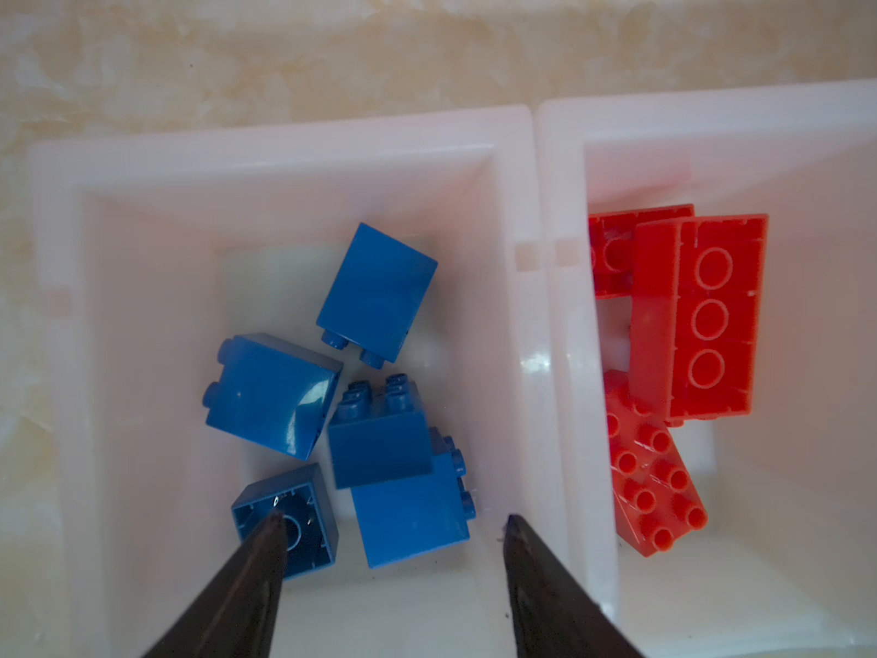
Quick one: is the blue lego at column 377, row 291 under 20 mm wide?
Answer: Nope.
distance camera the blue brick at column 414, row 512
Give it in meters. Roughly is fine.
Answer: I'd say 0.13 m.
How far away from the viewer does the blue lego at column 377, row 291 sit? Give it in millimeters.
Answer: 135 mm from the camera.
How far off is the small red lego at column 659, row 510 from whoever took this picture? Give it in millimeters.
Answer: About 151 mm from the camera.
